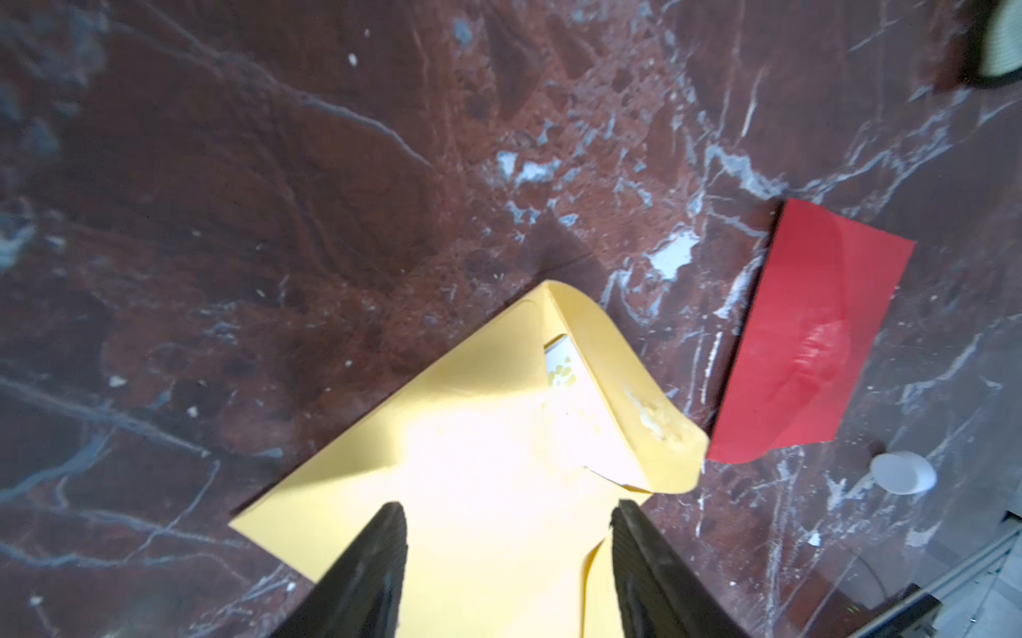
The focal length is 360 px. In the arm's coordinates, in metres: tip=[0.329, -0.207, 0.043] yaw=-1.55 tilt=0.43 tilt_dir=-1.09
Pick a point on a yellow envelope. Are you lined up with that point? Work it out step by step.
Yellow envelope: pixel (537, 428)
Going straight down, the gripper lands at: (478, 457)
Error right in the picture ≈ 0.021 m
Error up in the picture ≈ 0.006 m
Picture right, in the arm's axes = (cos(yaw), sin(yaw)) = (cos(-1.55), sin(-1.55)) = (0.021, -1.000)
Picture up, in the arm's axes = (-sin(yaw), cos(yaw)) = (1.000, 0.021)
Move = error right × picture right + error up × picture up = 0.021 × (0.021, -1.000) + 0.006 × (1.000, 0.021) = (0.006, -0.021) m
Target = tip + move = (0.329, -0.207) + (0.006, -0.021) = (0.335, -0.228) m
Length of the move = √(0.006² + (-0.021)²) = 0.022 m
Lined up (within 0.02 m)? 0.022 ≥ 0.02, so no
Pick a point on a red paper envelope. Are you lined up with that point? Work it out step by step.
Red paper envelope: pixel (835, 262)
Going straight down, the gripper lands at: (478, 457)
Error right in the picture ≈ 0.137 m
Error up in the picture ≈ 0.055 m
Picture right, in the arm's axes = (cos(yaw), sin(yaw)) = (cos(-1.55), sin(-1.55)) = (0.021, -1.000)
Picture up, in the arm's axes = (-sin(yaw), cos(yaw)) = (1.000, 0.021)
Move = error right × picture right + error up × picture up = 0.137 × (0.021, -1.000) + 0.055 × (1.000, 0.021) = (0.058, -0.136) m
Target = tip + move = (0.329, -0.207) + (0.058, -0.136) = (0.387, -0.343) m
Length of the move = √(0.058² + (-0.136)²) = 0.148 m
Lined up (within 0.02 m)? 0.148 ≥ 0.02, so no
